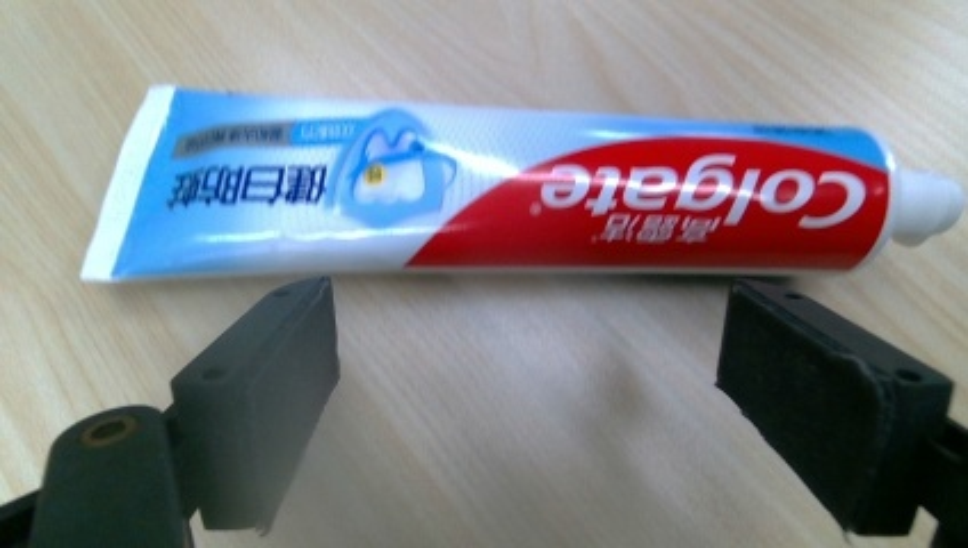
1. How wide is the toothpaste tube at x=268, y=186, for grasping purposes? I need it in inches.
1.5 inches.
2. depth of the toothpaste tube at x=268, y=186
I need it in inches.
4.8 inches.
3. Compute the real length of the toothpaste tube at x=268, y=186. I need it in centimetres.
20.6 centimetres.
